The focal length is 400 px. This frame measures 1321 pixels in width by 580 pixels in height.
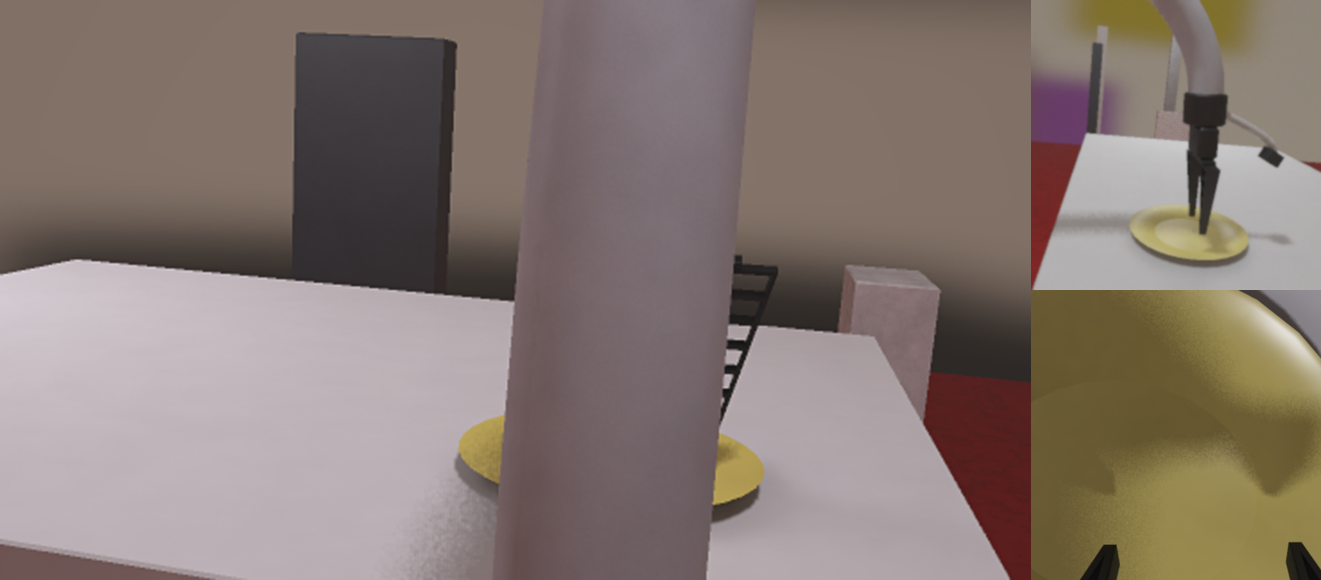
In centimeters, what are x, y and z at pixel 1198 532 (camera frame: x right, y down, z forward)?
(1.1, 4.8, 19.5)

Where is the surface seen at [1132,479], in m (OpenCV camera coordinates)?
(-0.020, 0.020, 0.182)

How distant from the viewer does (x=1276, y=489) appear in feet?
0.585

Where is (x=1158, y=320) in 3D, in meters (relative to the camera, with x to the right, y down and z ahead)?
(-0.006, -0.041, 0.143)

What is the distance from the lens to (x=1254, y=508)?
18.7cm

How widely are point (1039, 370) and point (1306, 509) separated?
0.422 ft

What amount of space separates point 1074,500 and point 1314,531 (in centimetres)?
11.5

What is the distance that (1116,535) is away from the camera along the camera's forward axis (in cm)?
19.7

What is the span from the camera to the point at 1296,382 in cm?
14.9

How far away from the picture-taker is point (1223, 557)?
0.201 metres

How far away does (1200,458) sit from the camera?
17.6cm

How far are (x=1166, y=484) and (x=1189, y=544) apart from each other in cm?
3.7

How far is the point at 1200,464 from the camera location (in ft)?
0.582

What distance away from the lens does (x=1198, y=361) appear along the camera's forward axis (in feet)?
0.494

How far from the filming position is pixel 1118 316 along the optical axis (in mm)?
143
